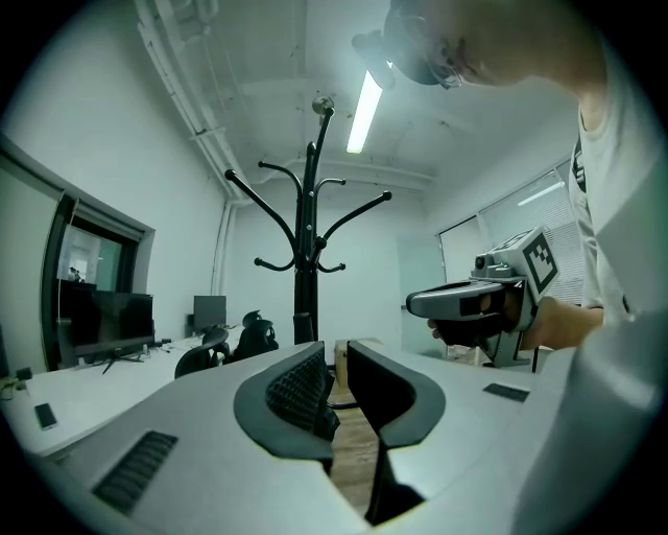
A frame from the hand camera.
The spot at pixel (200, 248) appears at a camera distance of 173 cm.
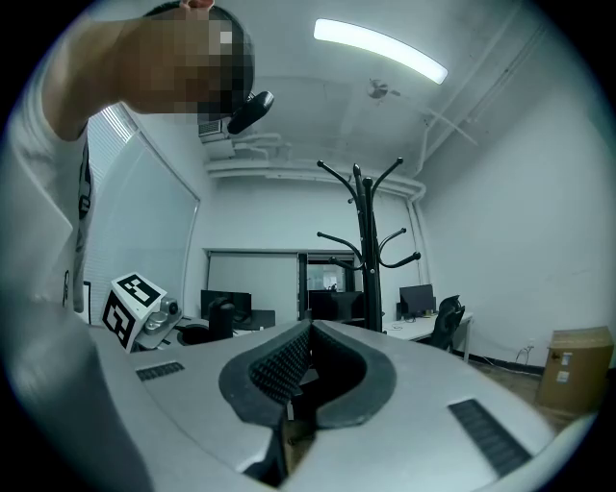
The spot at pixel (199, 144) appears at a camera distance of 148 cm.
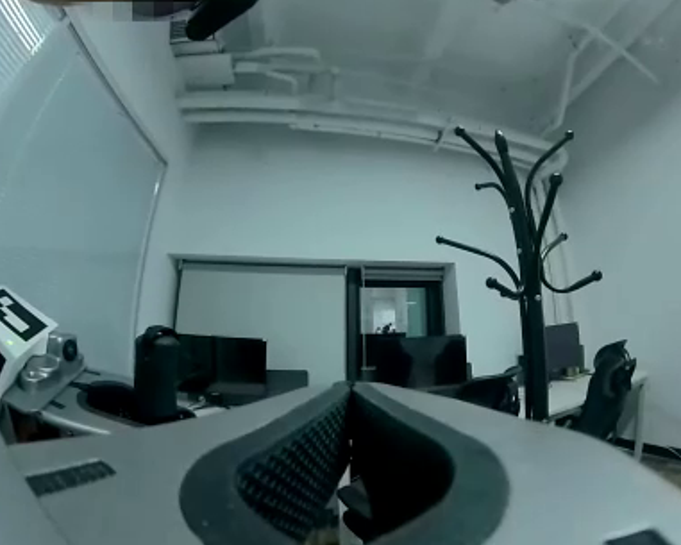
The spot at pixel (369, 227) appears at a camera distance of 209 cm.
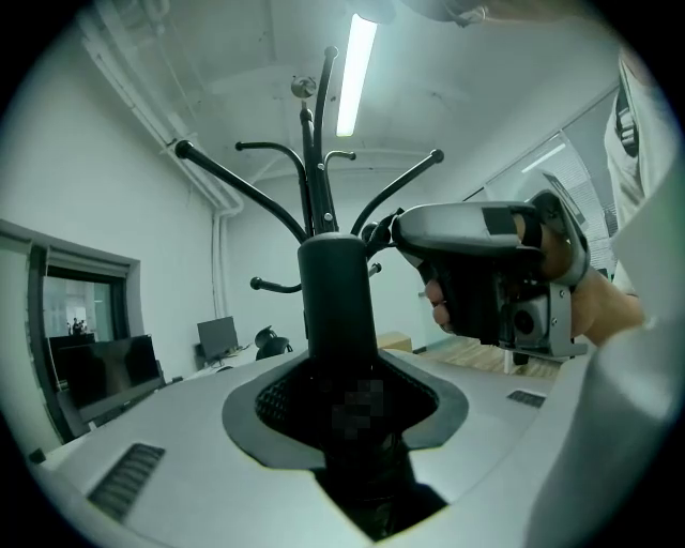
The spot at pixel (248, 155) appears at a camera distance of 207 cm.
